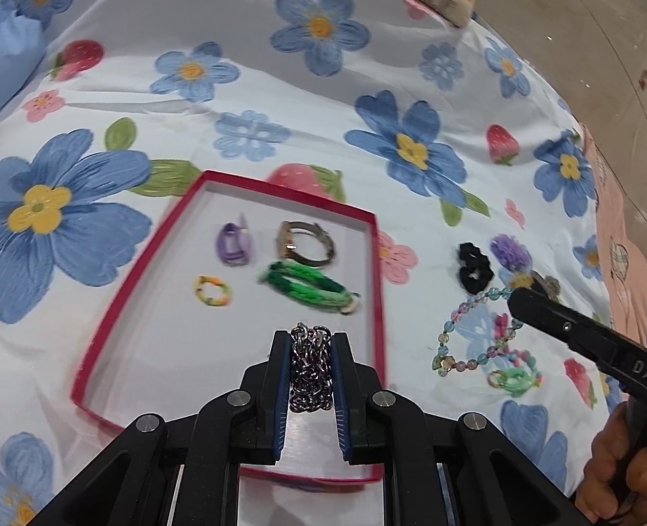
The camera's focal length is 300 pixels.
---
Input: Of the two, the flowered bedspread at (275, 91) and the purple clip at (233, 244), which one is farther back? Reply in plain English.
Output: Between the purple clip at (233, 244) and the flowered bedspread at (275, 91), the one that lies farther from the camera is the flowered bedspread.
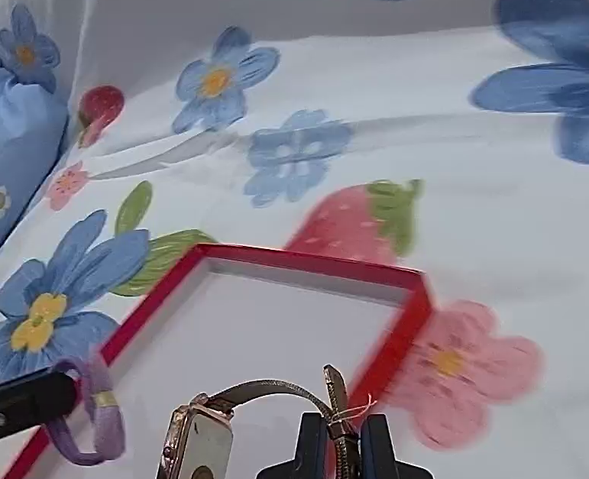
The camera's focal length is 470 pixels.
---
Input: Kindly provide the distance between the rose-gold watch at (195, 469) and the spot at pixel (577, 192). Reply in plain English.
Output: Straight-line distance, the rose-gold watch at (195, 469) to the spot at pixel (577, 192): 25.7 cm.
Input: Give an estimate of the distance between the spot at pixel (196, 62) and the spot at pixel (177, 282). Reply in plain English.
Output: The estimated distance from the spot at pixel (177, 282) to the spot at pixel (196, 62) is 30.3 cm.
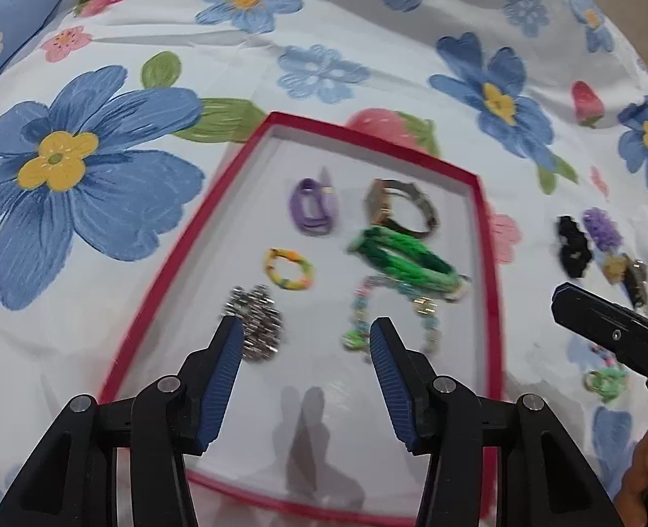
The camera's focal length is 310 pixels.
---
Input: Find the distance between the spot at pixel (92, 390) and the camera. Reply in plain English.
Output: Looking through the camera, the spot at pixel (92, 390) is about 13.0 cm away.
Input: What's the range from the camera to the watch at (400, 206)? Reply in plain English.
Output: Relative to the camera, the watch at (400, 206) sits at a depth of 26.6 cm.
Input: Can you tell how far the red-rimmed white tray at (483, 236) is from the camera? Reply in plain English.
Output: The range from the camera to the red-rimmed white tray at (483, 236) is 24.2 cm.
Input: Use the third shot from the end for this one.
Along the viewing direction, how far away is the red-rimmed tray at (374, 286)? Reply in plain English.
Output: The camera sees the red-rimmed tray at (374, 286) at a depth of 28.8 cm.
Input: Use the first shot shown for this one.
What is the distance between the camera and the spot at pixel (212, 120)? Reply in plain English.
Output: In camera coordinates, the spot at pixel (212, 120) has a depth of 39.2 cm.
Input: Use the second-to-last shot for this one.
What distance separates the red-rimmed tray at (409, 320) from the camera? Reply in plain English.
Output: The red-rimmed tray at (409, 320) has a depth from the camera of 22.7 cm.
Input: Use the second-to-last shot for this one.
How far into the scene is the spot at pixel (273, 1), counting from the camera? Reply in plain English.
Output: The camera sees the spot at pixel (273, 1) at a depth of 45.5 cm.
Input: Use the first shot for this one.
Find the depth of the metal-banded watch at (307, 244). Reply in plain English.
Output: Along the camera's viewing axis, the metal-banded watch at (307, 244) is 32.5 cm out.
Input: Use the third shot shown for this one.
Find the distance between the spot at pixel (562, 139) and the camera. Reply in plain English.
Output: The distance between the camera and the spot at pixel (562, 139) comes out to 45.4 cm.
